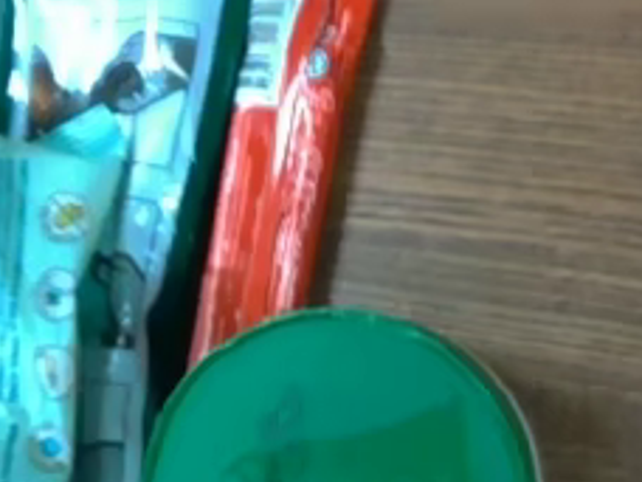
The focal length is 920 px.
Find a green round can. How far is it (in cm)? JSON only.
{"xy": [339, 466], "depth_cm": 15.0}
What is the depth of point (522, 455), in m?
0.144
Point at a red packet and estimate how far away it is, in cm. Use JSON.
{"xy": [313, 1], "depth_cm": 23.7}
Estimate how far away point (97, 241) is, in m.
0.233
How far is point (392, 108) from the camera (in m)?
0.237
